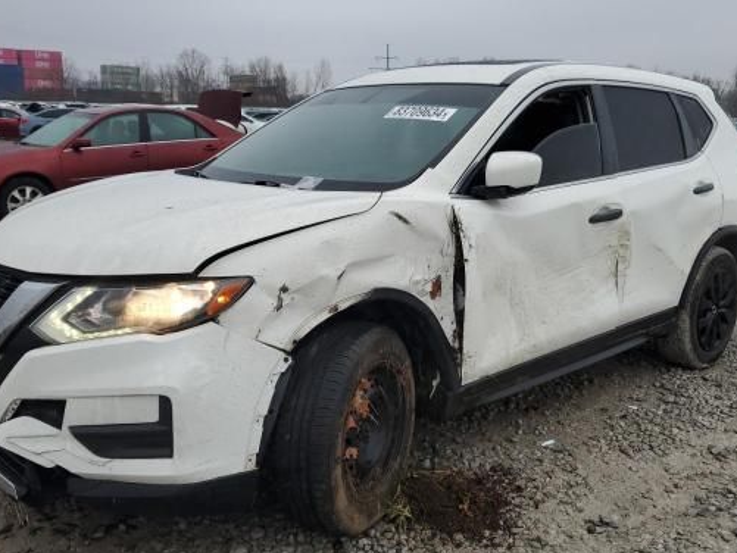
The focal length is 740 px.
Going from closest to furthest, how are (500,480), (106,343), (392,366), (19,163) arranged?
(106,343)
(392,366)
(500,480)
(19,163)

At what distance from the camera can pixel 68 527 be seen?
265 centimetres

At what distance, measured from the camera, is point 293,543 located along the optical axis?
2614 mm

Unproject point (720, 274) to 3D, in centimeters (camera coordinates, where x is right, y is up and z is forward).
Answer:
(211, 1, 445)

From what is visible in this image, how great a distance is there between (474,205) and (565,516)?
4.16 feet

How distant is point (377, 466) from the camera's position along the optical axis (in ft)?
8.67

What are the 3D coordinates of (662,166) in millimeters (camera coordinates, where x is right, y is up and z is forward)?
(1565, 582, 3972)

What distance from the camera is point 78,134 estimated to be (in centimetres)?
900

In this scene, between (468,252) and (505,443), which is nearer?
(468,252)

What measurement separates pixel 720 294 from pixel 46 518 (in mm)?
3859

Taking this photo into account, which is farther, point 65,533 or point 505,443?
point 505,443

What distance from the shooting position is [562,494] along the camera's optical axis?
9.94ft

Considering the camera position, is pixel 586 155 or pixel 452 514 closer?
pixel 452 514

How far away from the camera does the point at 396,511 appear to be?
9.14 feet

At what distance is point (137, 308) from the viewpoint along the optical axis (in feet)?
7.01

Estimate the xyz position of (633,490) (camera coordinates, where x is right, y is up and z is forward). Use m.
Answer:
(1.11, -0.90, 3.08)

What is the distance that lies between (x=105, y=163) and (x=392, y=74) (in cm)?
607

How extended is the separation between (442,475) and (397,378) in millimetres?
659

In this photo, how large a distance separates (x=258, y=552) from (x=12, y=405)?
0.97 m

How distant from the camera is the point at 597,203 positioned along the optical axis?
3429mm

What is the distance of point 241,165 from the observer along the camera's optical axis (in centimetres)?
342

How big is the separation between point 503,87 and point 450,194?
70cm

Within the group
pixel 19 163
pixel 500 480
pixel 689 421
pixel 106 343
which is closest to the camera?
pixel 106 343
